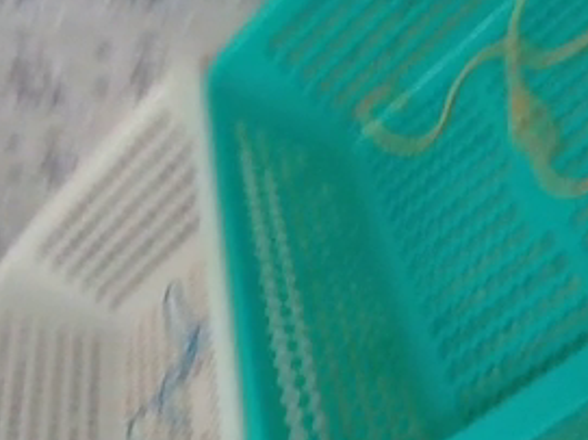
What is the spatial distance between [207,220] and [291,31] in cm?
15.2

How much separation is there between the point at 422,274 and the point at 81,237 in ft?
0.978

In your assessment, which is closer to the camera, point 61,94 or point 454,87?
point 454,87

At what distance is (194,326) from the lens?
23.60 inches

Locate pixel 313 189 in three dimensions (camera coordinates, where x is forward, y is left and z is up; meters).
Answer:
(0.505, -0.012, 0.018)

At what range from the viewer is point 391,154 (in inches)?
20.91

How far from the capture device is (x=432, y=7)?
0.521m

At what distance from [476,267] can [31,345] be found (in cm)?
35.7

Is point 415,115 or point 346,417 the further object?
point 415,115

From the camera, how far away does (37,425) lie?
0.586m

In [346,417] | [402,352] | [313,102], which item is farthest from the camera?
[313,102]

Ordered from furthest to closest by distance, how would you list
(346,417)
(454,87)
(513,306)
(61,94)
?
(61,94)
(454,87)
(513,306)
(346,417)

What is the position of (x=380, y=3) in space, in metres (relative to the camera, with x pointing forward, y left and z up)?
(0.519, -0.053, 0.132)

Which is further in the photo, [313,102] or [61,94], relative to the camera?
[61,94]

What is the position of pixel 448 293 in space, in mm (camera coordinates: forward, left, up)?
(439, -80, -39)

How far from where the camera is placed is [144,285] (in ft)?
2.186

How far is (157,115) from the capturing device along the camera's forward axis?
59.1 cm

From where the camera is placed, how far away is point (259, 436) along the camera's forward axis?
1.095 ft

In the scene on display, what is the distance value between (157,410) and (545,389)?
1.262ft

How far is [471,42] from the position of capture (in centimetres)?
52.3

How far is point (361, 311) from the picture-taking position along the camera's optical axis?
0.437 meters

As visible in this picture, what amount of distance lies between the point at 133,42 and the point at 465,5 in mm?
228

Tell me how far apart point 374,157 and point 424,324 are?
14.0cm
